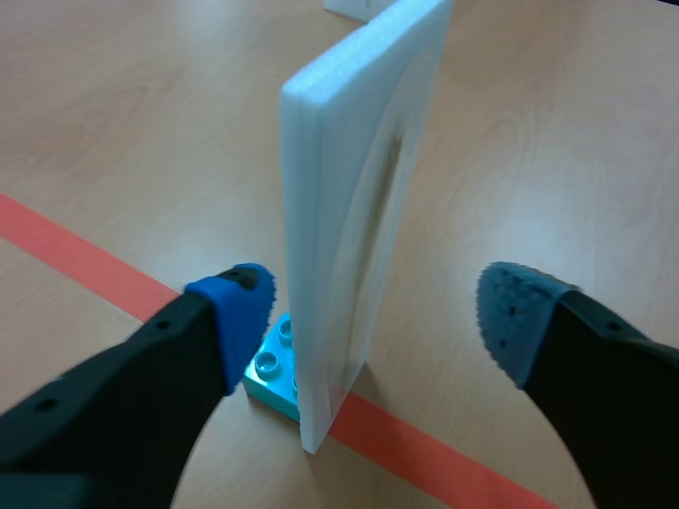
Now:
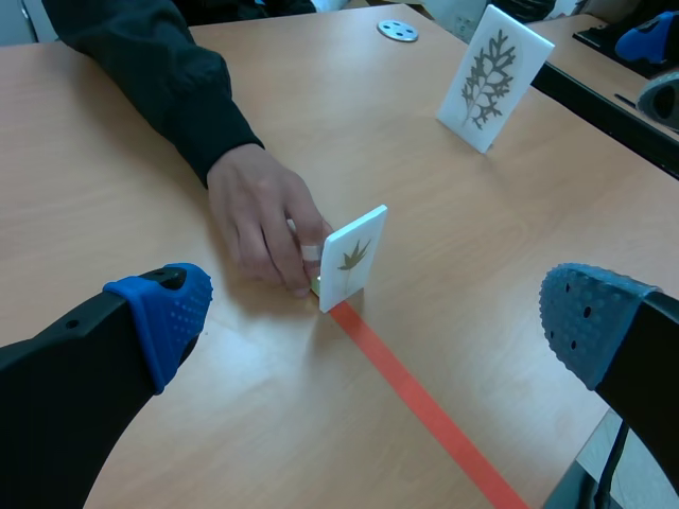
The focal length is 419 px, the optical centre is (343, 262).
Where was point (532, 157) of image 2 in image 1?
[479, 19]
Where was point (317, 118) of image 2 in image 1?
[145, 61]
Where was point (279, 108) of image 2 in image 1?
[74, 66]
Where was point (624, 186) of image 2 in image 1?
[607, 18]
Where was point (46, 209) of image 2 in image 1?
out of view
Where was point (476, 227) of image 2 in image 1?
[458, 141]
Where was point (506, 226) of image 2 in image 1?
[497, 124]
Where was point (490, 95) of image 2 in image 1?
out of view
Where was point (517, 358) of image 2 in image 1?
hidden
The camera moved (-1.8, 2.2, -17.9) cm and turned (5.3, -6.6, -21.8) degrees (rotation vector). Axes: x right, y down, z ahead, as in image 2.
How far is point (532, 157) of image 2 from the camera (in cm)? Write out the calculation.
In image 1: (479, 19)
Lens distortion: small
With the camera's turn undone = (479, 19) rotated by (-5.3, 6.6, 21.8) degrees = (603, 132)
Parallax in x = 603 − 532 = 71 px
Pixels from centre = 603 − 343 = 260 px
Depth = (focal length × move right − pixels from centre × move ahead) ÷ parallax = (419 × (-1.8) − 260 × (-17.9)) ÷ 71 = (-754.2 − (-4654)) ÷ 71 = 3899.8 ÷ 71 = 54.9 cm
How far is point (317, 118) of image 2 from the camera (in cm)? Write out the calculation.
In image 1: (145, 61)
Lens distortion: small
With the camera's turn undone = (145, 61) rotated by (-5.3, 6.6, 21.8) degrees = (281, 67)
Parallax in y = 67 − 118 = -51 px
Pixels from centre = 67 − 262 = -195 px
Depth = (focal length × move down − pixels from centre × move ahead) ÷ parallax = (419 × 2.2 − (-195) × (-17.9)) ÷ (-51) = (921.8 − 3490.5) ÷ (-51) = -2568.7 ÷ (-51) = 50.4 cm
